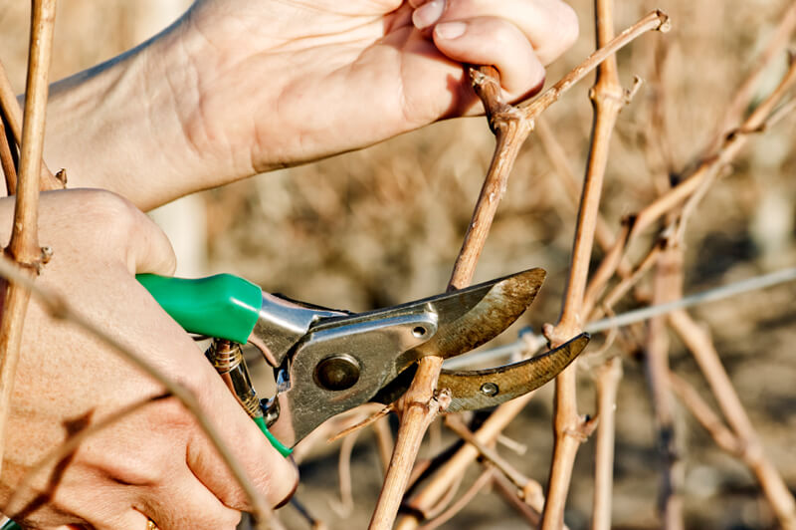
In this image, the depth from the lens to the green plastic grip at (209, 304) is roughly 41.0 cm.
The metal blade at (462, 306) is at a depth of 40.3 cm.
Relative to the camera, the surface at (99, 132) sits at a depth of 53.1 cm.
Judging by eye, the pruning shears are 42.2 cm from the camera.
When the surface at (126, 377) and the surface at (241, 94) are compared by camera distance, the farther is the surface at (241, 94).
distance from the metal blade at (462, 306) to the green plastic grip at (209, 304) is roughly 8.5 cm
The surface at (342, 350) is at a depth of 42.4 cm.
